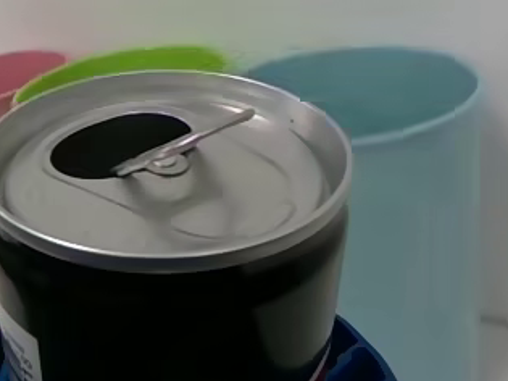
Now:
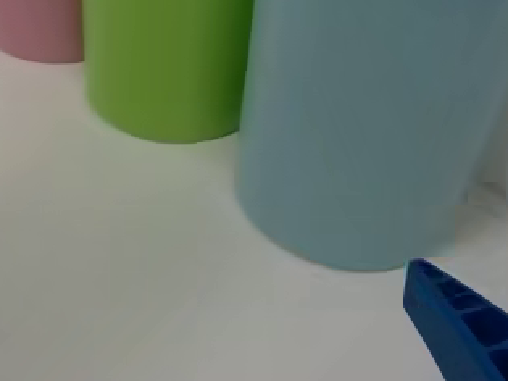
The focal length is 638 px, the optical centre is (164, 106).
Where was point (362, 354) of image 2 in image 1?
out of view
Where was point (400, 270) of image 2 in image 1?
out of view
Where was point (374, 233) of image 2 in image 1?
out of view
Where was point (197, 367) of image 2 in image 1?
out of view
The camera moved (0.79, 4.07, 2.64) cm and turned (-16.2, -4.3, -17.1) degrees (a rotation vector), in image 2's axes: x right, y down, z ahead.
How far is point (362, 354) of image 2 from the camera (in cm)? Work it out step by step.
In image 1: out of view, so can't triangulate
Depth by eye ≈ 34.8 cm
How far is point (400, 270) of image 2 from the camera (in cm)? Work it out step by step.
In image 1: out of view, so can't triangulate
Depth by eye ≈ 40.1 cm
